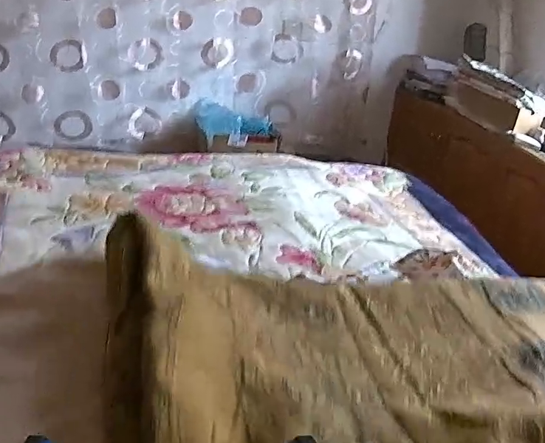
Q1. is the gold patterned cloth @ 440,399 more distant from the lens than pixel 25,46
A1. No.

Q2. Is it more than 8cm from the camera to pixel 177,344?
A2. Yes.

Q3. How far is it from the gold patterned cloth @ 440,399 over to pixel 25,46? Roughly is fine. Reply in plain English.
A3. Around 193cm, point to point.

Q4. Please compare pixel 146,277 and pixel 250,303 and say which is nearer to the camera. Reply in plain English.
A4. That's pixel 146,277.

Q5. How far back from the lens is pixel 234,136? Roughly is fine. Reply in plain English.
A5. Pixel 234,136 sits about 191cm away.

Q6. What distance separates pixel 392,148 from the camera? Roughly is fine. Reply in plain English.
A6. Around 238cm.

